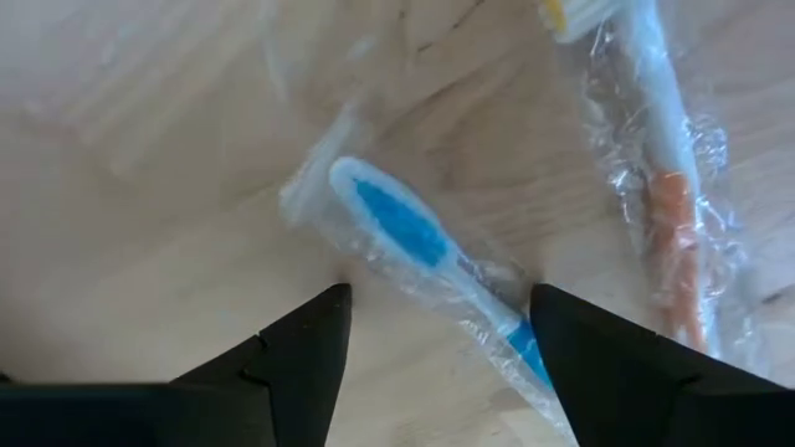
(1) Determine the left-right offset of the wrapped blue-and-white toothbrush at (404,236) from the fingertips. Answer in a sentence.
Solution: The sideways correction needed to align the end effector with the wrapped blue-and-white toothbrush at (404,236) is 9 mm left.
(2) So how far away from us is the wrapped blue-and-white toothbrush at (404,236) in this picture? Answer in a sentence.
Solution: The z-distance from the camera to the wrapped blue-and-white toothbrush at (404,236) is 104 mm.
